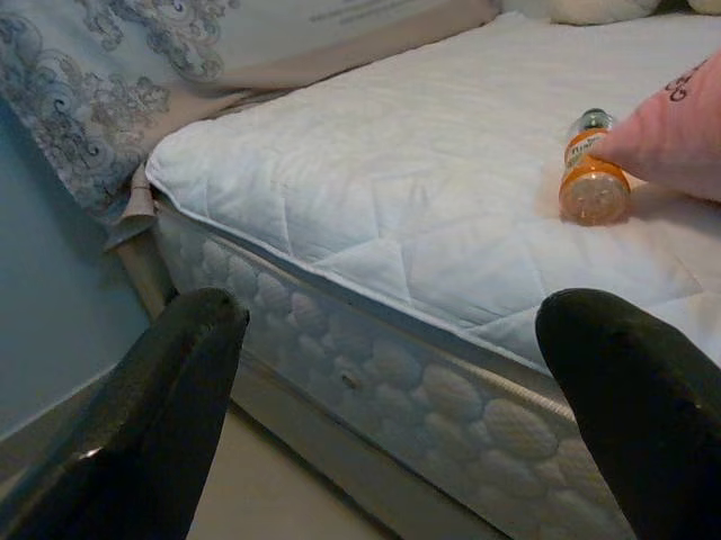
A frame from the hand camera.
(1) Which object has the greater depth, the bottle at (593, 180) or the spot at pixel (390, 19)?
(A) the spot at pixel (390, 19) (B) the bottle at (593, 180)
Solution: (A) the spot at pixel (390, 19)
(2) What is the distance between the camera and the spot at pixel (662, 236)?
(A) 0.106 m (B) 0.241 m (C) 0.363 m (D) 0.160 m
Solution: (C) 0.363 m
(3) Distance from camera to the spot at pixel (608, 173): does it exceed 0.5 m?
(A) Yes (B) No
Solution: (B) No
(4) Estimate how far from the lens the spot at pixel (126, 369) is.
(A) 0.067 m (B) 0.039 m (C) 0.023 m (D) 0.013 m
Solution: (A) 0.067 m
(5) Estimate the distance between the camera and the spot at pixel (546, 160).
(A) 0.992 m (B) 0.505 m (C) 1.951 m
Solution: (B) 0.505 m
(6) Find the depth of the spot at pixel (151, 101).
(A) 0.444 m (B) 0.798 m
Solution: (B) 0.798 m
